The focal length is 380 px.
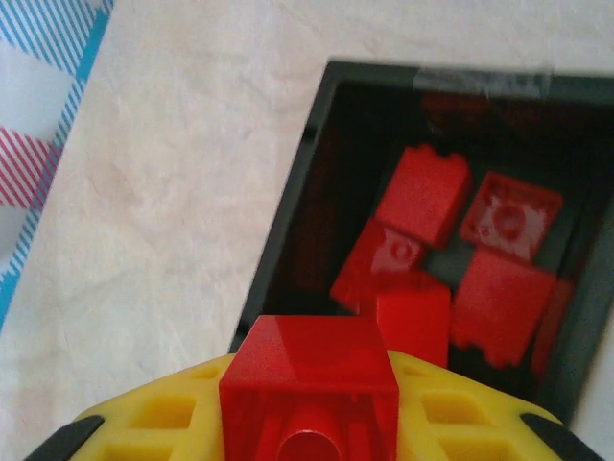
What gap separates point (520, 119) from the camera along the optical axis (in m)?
0.136

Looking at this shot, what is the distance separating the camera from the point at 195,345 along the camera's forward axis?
28.0cm

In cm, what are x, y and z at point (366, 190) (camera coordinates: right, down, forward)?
(3.4, -2.2, 20.4)

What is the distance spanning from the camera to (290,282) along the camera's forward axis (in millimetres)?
176

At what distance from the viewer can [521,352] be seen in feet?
0.491

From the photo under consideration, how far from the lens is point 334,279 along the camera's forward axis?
0.207 meters

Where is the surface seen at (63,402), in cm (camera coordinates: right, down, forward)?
(-22.4, 16.0, 35.0)

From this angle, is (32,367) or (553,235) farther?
(32,367)

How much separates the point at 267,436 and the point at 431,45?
0.756 feet

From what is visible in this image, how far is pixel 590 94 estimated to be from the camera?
0.114 meters

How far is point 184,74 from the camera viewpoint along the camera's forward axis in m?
0.332

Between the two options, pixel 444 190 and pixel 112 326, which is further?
pixel 112 326

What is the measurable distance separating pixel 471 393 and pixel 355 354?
0.022 meters

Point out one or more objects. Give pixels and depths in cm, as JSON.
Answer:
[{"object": "black bin", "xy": [289, 221], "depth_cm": 16.1}, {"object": "red brick", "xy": [309, 369], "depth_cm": 6.9}]

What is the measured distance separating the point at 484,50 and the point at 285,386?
0.217 meters

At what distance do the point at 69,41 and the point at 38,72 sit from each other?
0.052 meters

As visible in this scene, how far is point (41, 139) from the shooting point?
45.5cm

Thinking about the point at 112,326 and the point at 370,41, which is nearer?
the point at 370,41
